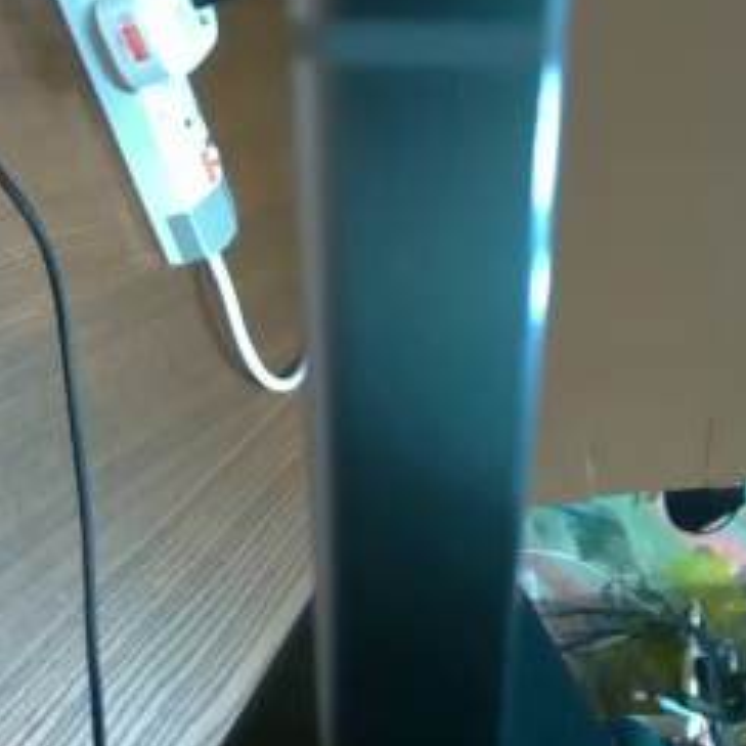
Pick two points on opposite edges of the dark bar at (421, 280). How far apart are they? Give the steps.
Real size ≈ 1.2 cm
Endpoints: (309, 276), (548, 286)
Apparent size = √((548 − 309)² + (286 − 276)²) = 239 px
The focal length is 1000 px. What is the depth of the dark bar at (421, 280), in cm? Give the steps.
Depth = focal length × real size ÷ apparent size = 1000 × 1.2 ÷ 239 = 5.0 cm
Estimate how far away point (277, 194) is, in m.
0.690
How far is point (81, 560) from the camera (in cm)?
44.7
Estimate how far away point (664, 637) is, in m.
2.368
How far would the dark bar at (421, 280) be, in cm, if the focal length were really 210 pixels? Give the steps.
Depth = focal length × real size ÷ apparent size = 210 × 1.2 ÷ 239 = 1.1 cm
